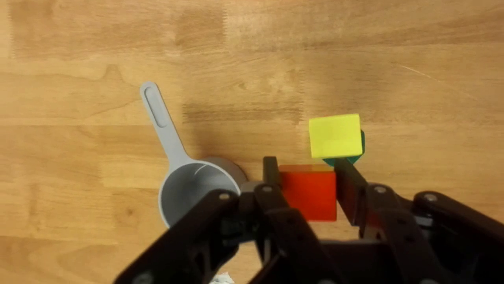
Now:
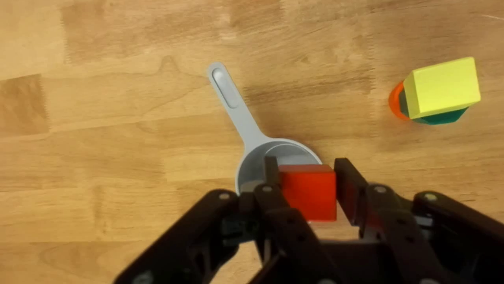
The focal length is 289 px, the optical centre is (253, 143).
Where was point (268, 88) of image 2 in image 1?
[206, 108]
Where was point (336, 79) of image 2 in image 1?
[269, 107]
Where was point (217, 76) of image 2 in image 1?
[149, 95]
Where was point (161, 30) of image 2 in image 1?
[108, 38]
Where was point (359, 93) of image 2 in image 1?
[289, 123]
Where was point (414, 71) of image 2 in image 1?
[309, 121]
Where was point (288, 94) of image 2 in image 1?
[224, 116]
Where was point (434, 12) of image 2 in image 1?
[360, 57]
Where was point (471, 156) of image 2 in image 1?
hidden
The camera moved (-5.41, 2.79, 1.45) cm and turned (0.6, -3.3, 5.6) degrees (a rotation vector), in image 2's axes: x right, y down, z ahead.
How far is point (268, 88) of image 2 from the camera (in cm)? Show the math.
Match in image 1: (206, 108)
Lens distortion: small
Without the rotation = (206, 108) rotated by (-0.6, 3.3, -5.6) degrees = (220, 115)
Parallax in x = 220 − 268 = -48 px
Pixels from centre = 220 − 253 = -33 px
Depth = (focal length × move right − pixels from centre × move ahead) ÷ parallax = (289 × (-5.41) − (-33) × 1.45) ÷ (-48) = (-1563.49 − (-47.85)) ÷ (-48) = -1515.64 ÷ (-48) = 31.6 cm
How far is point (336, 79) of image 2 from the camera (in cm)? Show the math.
Match in image 1: (269, 107)
Lens distortion: small
Without the rotation = (269, 107) rotated by (-0.6, 3.3, -5.6) degrees = (282, 108)
Parallax in x = 282 − 336 = -54 px
Pixels from centre = 282 − 253 = 29 px
Depth = (focal length × move right − pixels from centre × move ahead) ÷ parallax = (289 × (-5.41) − 29 × 1.45) ÷ (-54) = (-1563.49 − 42.05) ÷ (-54) = -1605.54 ÷ (-54) = 29.7 cm
